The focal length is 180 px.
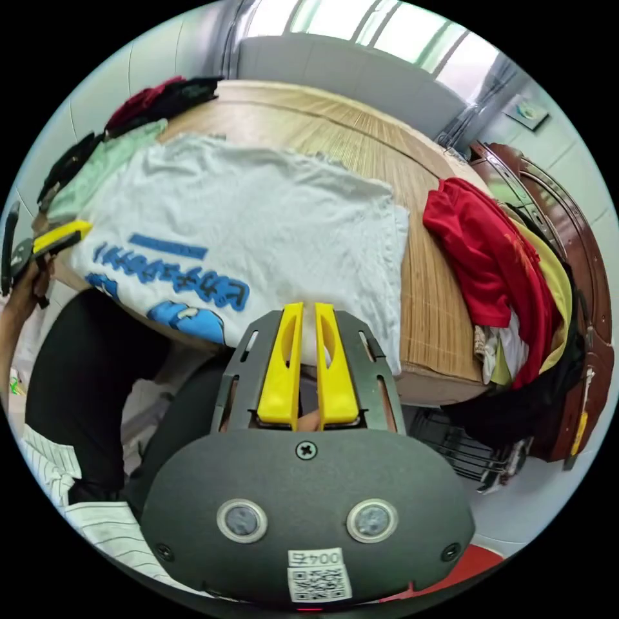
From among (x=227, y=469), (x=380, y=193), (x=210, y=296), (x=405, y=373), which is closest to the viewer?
(x=227, y=469)

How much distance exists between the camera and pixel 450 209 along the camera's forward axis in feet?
1.225

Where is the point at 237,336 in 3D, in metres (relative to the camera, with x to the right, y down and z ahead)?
(-0.090, 0.027, 0.219)

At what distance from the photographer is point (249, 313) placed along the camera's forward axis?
22.9 centimetres

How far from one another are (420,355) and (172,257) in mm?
457

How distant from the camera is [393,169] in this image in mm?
499

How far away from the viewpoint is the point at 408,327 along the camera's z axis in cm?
30.4

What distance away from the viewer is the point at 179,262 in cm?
22.5

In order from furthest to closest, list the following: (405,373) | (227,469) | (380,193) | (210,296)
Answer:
(380,193)
(405,373)
(210,296)
(227,469)

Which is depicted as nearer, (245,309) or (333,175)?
(245,309)

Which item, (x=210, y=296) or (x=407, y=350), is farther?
(x=407, y=350)

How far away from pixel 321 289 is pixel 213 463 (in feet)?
0.782

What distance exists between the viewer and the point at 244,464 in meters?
0.040

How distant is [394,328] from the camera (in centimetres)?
26.2

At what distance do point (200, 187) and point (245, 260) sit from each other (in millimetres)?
224

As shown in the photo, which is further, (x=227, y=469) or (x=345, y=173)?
(x=345, y=173)

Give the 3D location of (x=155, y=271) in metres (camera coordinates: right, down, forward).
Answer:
(-0.234, -0.065, 0.212)

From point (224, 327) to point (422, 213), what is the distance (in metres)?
0.614

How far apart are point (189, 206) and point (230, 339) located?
27.0 cm

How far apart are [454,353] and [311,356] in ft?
1.116

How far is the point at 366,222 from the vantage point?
325 mm

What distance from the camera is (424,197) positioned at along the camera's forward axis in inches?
19.35

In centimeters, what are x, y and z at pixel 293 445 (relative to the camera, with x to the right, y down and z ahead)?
(-0.4, 4.0, 4.6)
